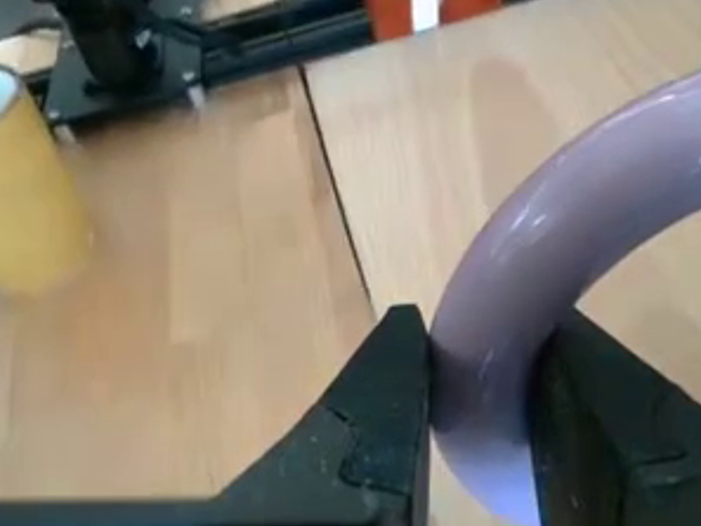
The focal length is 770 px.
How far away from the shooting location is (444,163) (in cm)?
25.8

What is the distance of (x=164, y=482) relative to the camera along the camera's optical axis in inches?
14.64

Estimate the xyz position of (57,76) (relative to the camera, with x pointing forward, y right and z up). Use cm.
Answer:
(61.2, -23.5, 15.0)

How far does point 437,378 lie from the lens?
9.3 cm

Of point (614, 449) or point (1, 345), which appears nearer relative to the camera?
point (614, 449)

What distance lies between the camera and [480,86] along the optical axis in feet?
0.931

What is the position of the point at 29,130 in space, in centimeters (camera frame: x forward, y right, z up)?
(43.0, -18.0, 7.5)

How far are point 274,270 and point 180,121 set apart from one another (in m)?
0.189

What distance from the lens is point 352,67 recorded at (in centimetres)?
30.9

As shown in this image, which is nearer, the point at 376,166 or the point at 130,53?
the point at 376,166

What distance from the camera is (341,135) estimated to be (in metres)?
0.281

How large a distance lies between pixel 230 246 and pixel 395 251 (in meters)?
0.253

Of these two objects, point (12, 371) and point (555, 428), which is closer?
point (555, 428)

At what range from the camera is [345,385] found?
79 mm

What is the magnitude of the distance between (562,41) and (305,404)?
21.0cm

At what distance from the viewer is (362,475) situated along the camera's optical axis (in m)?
0.063

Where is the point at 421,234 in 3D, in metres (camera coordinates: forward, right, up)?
(0.239, 0.022, 0.009)

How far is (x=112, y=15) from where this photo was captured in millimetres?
554

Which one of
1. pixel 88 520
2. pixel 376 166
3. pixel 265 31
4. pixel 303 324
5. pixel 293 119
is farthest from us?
pixel 265 31

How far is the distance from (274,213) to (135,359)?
12.4cm

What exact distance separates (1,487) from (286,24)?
1.324 feet

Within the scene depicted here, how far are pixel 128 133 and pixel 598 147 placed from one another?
21.43 inches

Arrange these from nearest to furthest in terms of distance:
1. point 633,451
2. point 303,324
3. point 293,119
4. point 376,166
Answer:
point 633,451 < point 376,166 < point 303,324 < point 293,119
